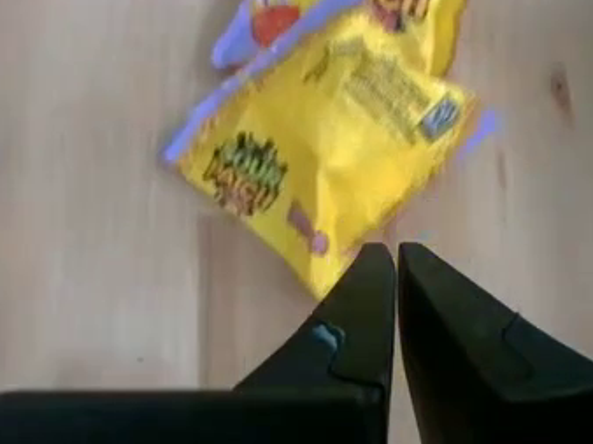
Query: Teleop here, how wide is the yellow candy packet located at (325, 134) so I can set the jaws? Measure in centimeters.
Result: About 6.5cm.
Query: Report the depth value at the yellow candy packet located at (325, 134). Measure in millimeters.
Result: About 160mm.
